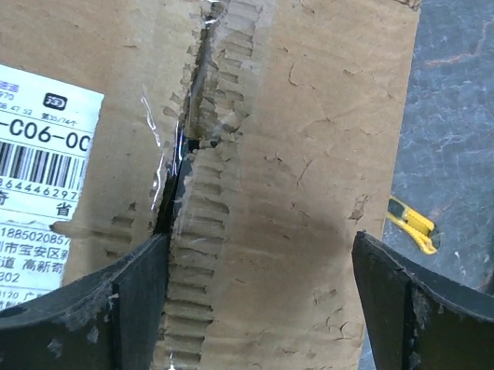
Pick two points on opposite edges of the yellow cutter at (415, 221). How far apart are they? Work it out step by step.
Real size ≈ 2.5 cm
Endpoints: (406, 231), (422, 215)
Apparent size = √((422 − 406)² + (231 − 215)²) = 23 px
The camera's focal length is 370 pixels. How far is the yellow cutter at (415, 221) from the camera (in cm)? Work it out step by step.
Depth = focal length × real size / apparent size = 370 × 2.5 / 23 = 40.2 cm
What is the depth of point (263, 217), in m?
0.14
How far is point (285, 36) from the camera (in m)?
0.15
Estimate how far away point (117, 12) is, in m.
0.13
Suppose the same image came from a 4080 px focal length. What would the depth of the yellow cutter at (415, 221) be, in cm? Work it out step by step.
Depth = focal length × real size / apparent size = 4080 × 2.5 / 23 = 443.5 cm
